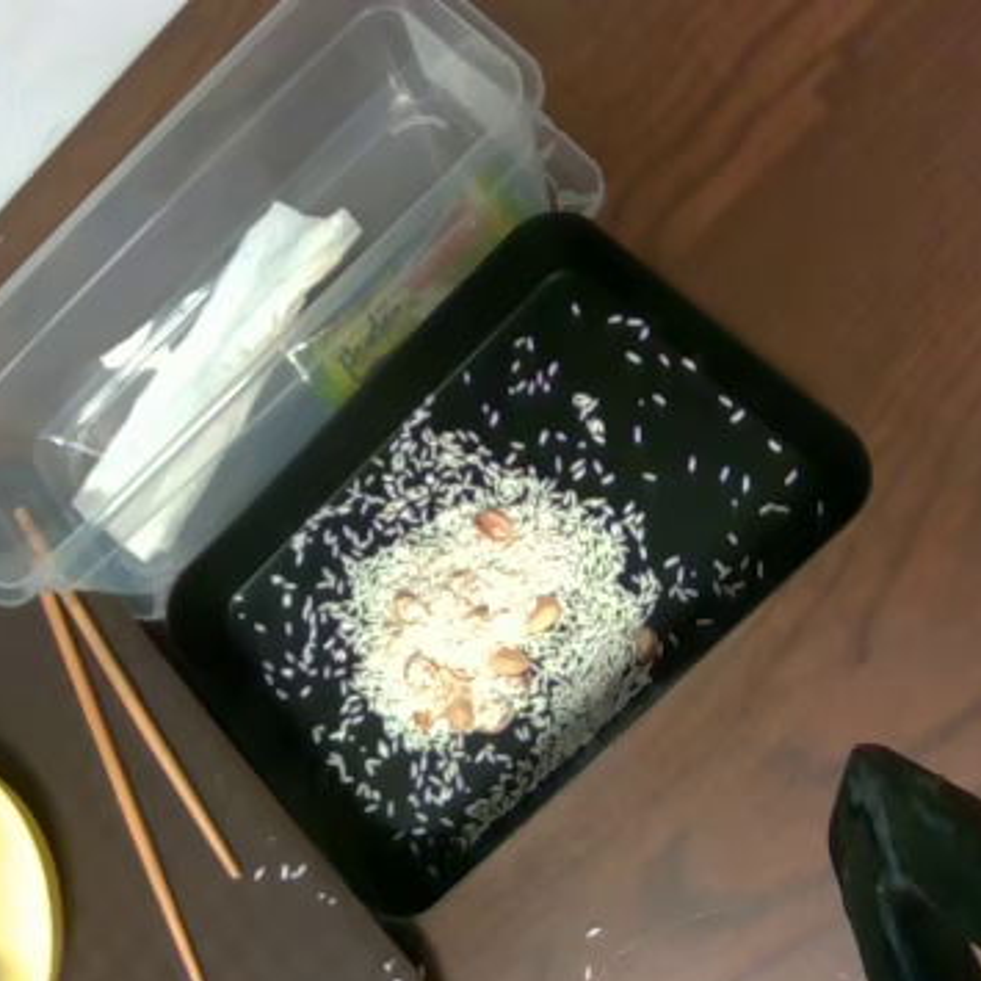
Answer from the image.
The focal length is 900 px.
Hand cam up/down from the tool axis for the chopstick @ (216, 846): down
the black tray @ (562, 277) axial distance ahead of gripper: 360 mm
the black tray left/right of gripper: right
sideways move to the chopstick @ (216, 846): left 80 mm
